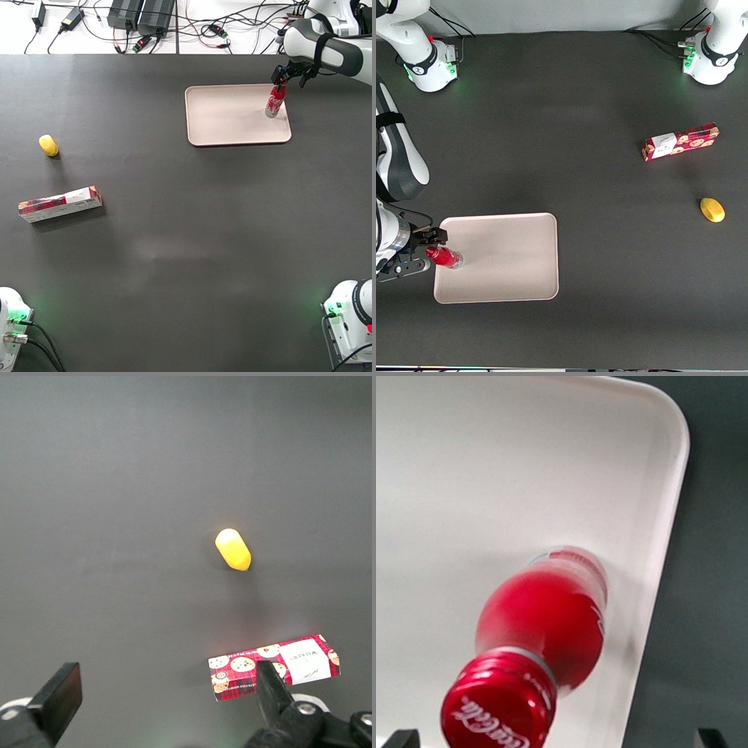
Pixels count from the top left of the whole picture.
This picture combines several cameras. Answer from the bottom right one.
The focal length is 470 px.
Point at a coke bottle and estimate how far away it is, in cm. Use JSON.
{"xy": [544, 626], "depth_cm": 16.6}
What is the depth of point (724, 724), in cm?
31.6
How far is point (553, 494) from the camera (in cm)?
29.5
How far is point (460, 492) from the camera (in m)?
0.297
